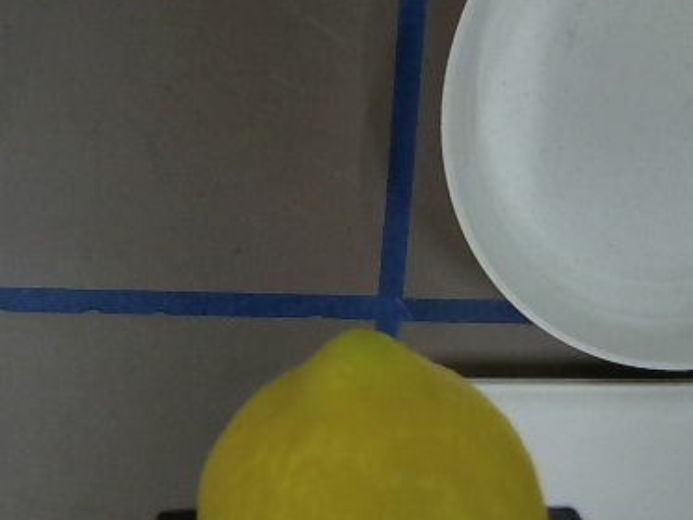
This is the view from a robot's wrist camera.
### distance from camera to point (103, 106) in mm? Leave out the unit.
304

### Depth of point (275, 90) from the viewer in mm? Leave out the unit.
310

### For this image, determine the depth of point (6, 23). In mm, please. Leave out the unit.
291

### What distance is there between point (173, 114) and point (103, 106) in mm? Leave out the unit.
25

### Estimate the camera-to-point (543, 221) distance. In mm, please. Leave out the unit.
333

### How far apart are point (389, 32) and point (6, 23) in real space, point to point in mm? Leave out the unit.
134

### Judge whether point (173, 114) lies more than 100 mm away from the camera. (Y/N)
Y.

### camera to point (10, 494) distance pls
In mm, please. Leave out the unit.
347

